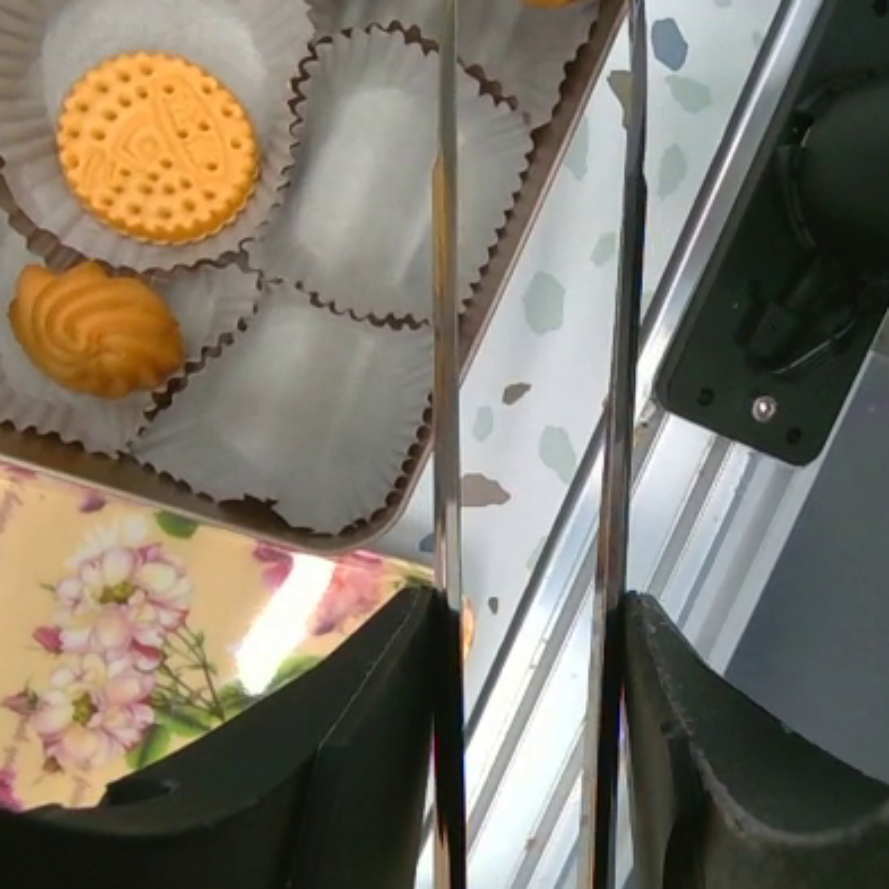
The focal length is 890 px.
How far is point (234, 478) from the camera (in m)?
0.245
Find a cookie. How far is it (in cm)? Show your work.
Position in the image: (157, 145)
Opposite edges: (57, 148), (256, 148)
Apparent size = 256 − 57 = 199 px
Actual size ≈ 4.8 cm
Depth = focal length × actual size / apparent size = 890 × 4.8 / 199 = 21.5 cm
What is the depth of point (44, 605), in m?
0.255
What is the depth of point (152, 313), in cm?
22.5
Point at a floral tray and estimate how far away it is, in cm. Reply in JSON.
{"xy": [87, 657], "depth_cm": 26.2}
